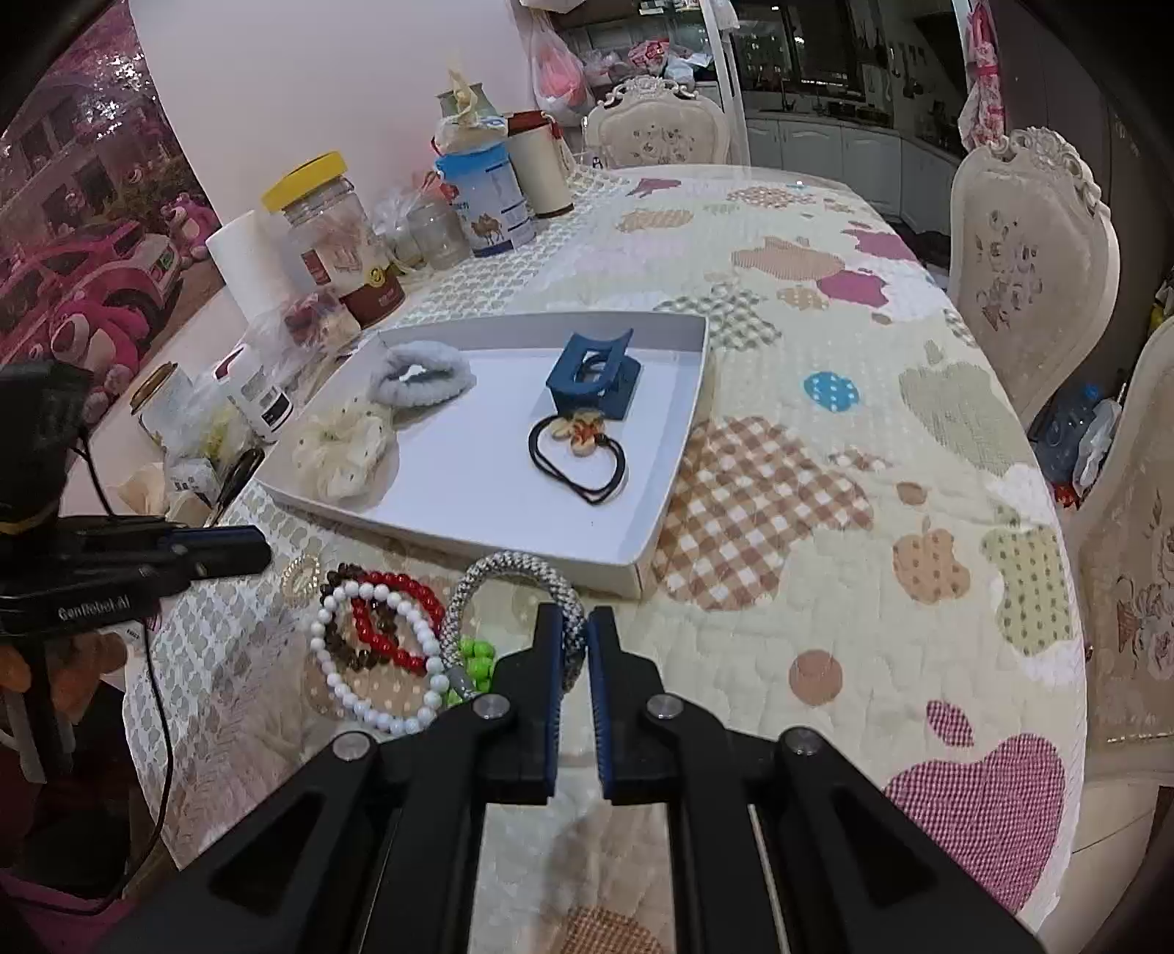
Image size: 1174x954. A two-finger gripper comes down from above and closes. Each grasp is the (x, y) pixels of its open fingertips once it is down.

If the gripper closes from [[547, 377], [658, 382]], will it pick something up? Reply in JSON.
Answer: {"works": true}

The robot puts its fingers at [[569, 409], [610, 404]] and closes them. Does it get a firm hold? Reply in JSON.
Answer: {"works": false, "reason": "too_narrow"}

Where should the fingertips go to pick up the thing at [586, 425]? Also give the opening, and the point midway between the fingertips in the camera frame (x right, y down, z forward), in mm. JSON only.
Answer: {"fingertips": [[542, 409], [638, 404]], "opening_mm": 66, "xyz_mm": [15, -63, 295]}

